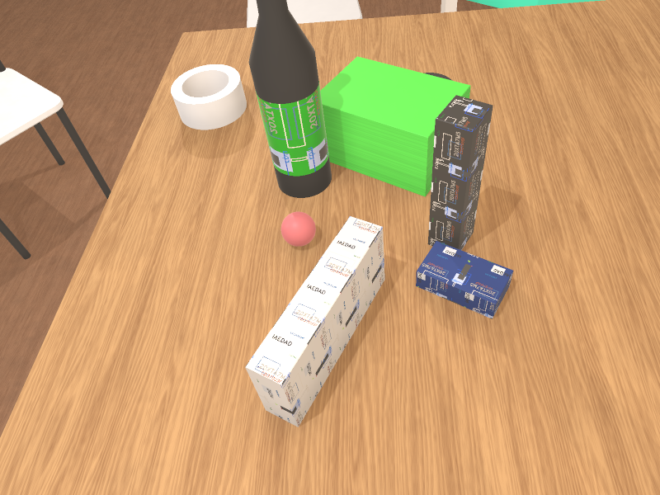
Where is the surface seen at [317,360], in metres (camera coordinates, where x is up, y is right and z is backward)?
(-0.107, -0.012, -0.496)

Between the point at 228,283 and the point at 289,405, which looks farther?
the point at 228,283

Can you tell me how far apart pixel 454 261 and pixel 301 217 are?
0.609 feet

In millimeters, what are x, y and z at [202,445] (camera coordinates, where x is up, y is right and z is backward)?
(-191, -123, -507)

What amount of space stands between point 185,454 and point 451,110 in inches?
16.37

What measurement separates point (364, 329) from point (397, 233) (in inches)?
5.61

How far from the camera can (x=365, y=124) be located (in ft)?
2.16

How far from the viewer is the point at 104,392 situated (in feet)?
1.82

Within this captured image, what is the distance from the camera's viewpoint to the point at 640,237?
0.61 m

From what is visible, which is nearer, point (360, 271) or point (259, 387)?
point (259, 387)

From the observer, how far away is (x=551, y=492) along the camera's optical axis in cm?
44.9

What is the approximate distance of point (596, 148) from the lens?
2.350 ft

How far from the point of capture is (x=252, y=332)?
0.58 m

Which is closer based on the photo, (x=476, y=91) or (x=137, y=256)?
(x=137, y=256)

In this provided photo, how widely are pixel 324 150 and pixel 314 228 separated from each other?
0.11 meters

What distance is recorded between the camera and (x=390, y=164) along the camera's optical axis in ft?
2.25

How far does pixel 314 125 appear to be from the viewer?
63.8 centimetres
